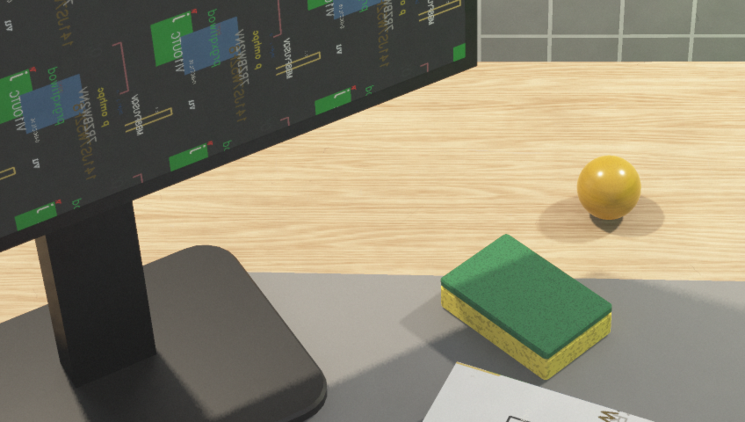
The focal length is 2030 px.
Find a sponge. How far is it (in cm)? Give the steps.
Pixel: (526, 306)
Edges: (465, 261), (587, 349)
Apparent size = √((587 − 465)² + (349 − 261)²) = 150 px
Physical size ≈ 9.7 cm
Distance = focal length × physical size / apparent size = 2030 × 9.7 / 150 = 131.3 cm
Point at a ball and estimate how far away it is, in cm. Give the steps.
Pixel: (609, 187)
Edges: (586, 164), (631, 209)
Apparent size = √((631 − 586)² + (209 − 164)²) = 64 px
Physical size ≈ 4.2 cm
Distance = focal length × physical size / apparent size = 2030 × 4.2 / 64 = 133.2 cm
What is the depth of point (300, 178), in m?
1.41
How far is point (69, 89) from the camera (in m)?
1.10
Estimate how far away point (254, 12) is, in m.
1.13
